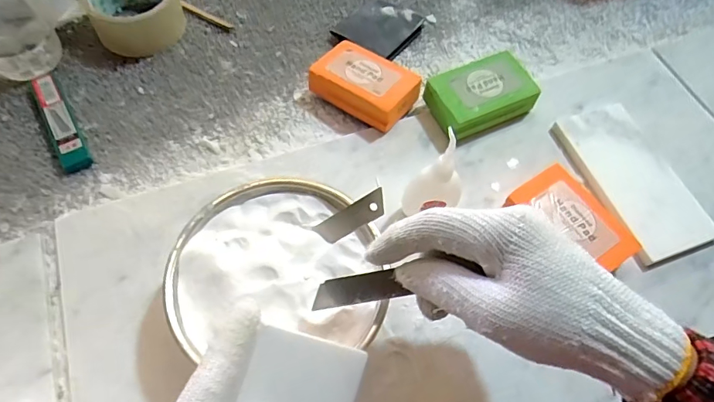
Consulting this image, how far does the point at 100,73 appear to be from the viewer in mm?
471

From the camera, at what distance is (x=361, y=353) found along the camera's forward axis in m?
0.284

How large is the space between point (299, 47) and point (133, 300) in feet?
0.996

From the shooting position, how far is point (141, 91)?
1.521 ft

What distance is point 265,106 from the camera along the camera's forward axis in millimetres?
462

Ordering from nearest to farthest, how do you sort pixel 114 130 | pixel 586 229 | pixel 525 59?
pixel 586 229 → pixel 114 130 → pixel 525 59

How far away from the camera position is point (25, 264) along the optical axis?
0.362m

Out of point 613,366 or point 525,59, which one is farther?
point 525,59

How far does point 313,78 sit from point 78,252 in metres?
0.252

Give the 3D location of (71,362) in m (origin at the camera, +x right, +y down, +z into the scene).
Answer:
(-0.204, 0.116, 0.333)

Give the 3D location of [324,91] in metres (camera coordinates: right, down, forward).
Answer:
(-0.031, -0.105, 0.448)

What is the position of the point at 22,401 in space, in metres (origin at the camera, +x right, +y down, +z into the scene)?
(-0.226, 0.136, 0.315)

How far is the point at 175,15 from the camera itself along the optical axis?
49.4 cm

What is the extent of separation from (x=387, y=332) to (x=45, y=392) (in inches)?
9.52

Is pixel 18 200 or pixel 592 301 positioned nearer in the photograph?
pixel 592 301

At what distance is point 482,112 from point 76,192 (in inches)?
14.38

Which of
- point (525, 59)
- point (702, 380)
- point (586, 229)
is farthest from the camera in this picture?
point (525, 59)

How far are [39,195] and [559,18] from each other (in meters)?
0.576

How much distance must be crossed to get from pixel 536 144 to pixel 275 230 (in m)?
0.264

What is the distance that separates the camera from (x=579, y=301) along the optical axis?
21.8 centimetres

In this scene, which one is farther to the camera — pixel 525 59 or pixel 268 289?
pixel 525 59

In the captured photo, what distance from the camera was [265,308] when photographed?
30.8cm

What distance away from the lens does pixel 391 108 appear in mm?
422
